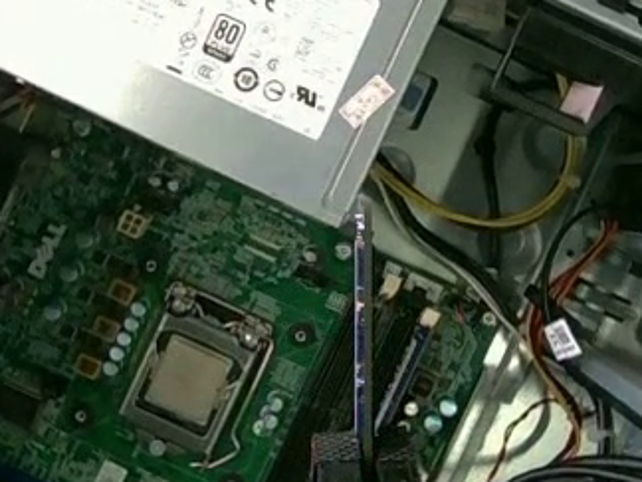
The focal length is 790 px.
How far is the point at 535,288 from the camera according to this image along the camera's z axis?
1.105 feet

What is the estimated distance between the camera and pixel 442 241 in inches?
14.19

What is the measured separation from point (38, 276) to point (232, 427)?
111 mm

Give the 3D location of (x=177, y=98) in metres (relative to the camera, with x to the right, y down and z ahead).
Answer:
(-0.039, -0.039, 0.214)

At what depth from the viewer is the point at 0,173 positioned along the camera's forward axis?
0.30 m

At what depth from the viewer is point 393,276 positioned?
349 mm

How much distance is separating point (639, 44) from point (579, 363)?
0.13 metres

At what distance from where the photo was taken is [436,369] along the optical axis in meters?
0.36

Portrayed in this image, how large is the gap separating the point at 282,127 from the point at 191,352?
0.553 feet

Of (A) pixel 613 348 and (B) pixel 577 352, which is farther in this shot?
(A) pixel 613 348

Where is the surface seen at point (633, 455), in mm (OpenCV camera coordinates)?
(126, 86, 326)

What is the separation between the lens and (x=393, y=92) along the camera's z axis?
8.41 inches

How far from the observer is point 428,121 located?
1.194ft

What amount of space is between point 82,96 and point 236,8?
49 millimetres

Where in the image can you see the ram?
(359,332)

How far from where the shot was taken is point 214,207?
14.06 inches

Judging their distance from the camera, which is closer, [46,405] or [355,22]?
[355,22]

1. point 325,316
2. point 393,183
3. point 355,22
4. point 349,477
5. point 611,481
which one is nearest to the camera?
point 349,477
